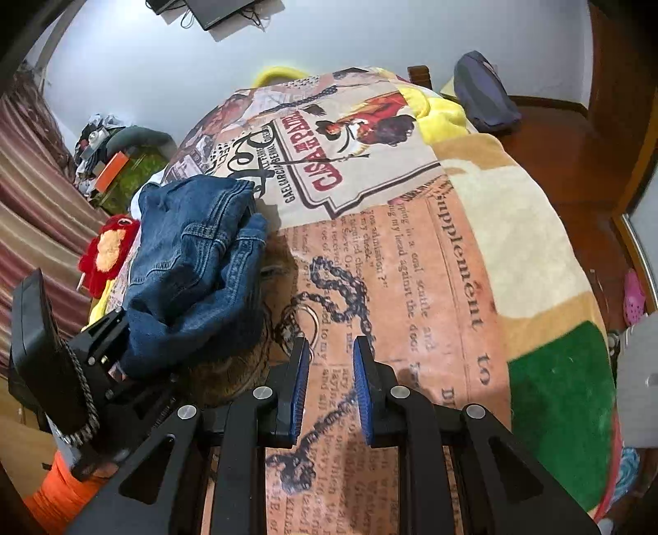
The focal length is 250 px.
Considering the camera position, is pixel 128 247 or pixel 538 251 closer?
pixel 538 251

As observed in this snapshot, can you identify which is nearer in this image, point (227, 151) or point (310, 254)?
point (310, 254)

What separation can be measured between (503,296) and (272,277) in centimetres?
22.7

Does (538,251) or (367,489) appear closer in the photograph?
(367,489)

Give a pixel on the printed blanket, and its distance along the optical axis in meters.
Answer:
(432, 268), 0.207 meters

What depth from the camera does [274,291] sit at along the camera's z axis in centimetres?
25.9

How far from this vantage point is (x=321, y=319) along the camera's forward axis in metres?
0.23

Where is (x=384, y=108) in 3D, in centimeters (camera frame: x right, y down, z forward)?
(9.0, -28.9, 35.6)

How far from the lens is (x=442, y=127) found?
30.9cm

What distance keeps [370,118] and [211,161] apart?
41.5 cm

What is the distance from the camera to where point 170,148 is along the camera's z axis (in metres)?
1.40

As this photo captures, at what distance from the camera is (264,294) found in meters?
0.26

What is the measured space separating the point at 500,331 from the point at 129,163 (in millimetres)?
1930

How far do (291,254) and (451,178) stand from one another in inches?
7.86

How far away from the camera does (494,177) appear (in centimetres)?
22.9

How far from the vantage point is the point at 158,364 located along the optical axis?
5.57 inches

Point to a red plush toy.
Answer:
(109, 251)

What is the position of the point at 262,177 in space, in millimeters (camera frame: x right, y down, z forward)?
(-100, -144, 336)

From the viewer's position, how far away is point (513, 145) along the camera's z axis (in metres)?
0.90
